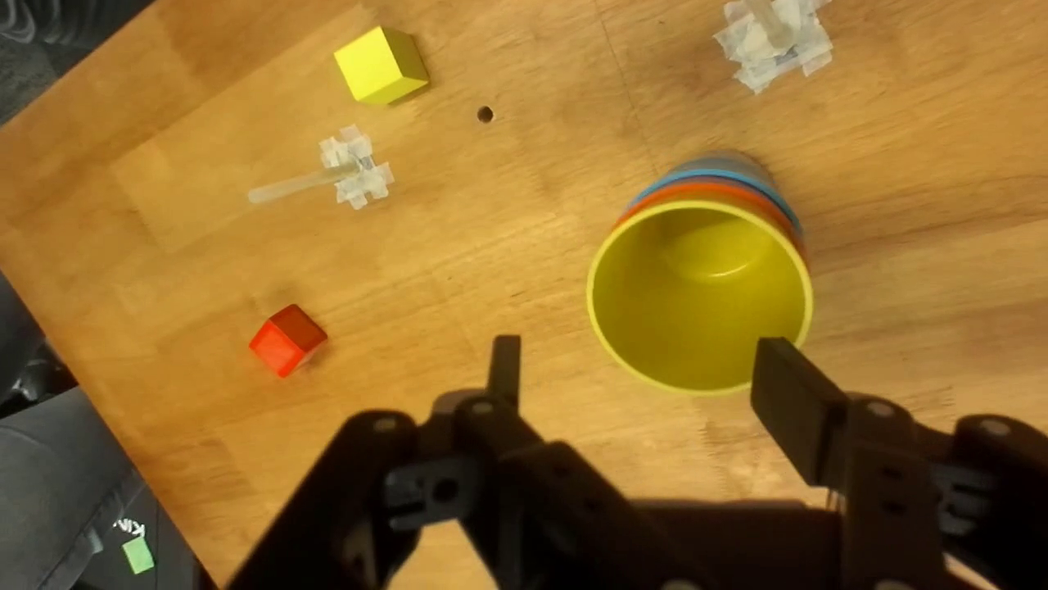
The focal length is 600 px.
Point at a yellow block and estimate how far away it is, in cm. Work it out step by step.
Pixel: (380, 62)
Edges: (347, 83), (416, 48)
Size in pixels = √((416 − 347)² + (83 − 48)²) = 77 px
Real size ≈ 4.3 cm
Distance = focal length × real size / size in pixels = 600 × 4.3 / 77 = 33.5 cm
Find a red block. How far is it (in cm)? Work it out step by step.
Pixel: (289, 337)
Edges: (264, 362), (309, 317)
Size in pixels = √((309 − 264)² + (362 − 317)²) = 64 px
Real size ≈ 4.5 cm
Distance = focal length × real size / size in pixels = 600 × 4.5 / 64 = 42.2 cm
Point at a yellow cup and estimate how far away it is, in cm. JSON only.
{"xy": [700, 281], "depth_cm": 30.4}
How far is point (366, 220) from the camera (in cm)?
40.3
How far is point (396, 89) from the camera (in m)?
0.341
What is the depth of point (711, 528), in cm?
9.1
